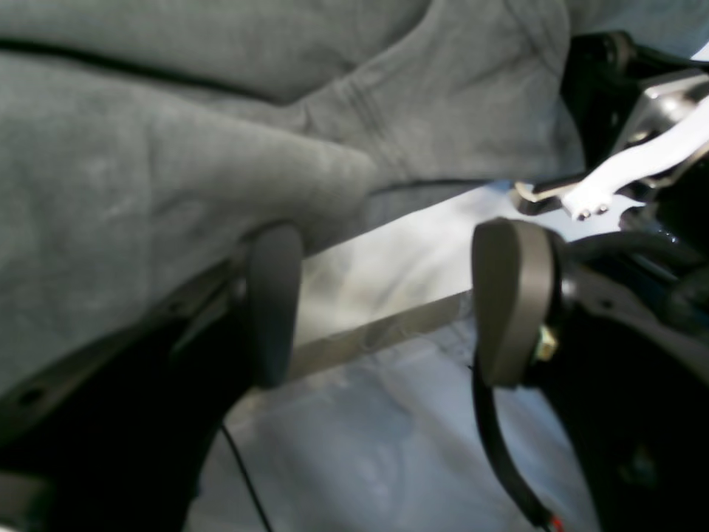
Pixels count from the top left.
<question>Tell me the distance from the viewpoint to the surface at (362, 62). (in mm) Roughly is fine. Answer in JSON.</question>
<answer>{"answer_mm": 146}</answer>
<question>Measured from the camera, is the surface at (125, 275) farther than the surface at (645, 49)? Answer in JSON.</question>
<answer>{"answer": false}</answer>
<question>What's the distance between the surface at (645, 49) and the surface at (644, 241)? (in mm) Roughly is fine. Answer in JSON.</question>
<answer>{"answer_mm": 125}</answer>
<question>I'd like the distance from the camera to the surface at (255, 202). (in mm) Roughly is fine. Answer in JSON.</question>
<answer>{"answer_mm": 128}</answer>
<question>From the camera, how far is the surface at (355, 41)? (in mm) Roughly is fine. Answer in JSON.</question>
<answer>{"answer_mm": 140}</answer>
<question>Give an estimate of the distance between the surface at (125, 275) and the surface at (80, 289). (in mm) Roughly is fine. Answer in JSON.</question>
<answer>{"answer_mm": 12}</answer>
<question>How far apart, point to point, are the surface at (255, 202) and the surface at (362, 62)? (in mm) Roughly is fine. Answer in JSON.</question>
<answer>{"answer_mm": 66}</answer>
